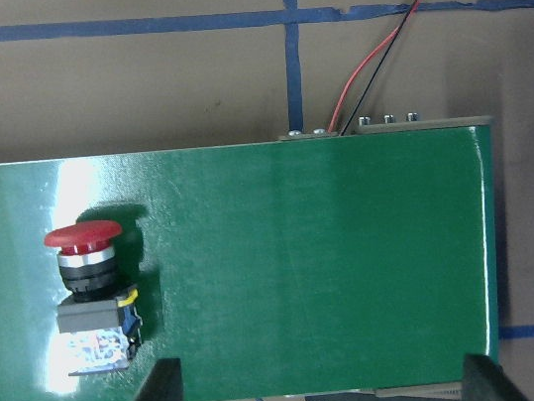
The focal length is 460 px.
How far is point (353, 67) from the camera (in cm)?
32.1
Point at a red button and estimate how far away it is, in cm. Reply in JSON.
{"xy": [83, 237], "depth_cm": 24.3}
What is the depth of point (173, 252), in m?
0.266
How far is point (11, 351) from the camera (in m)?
0.271
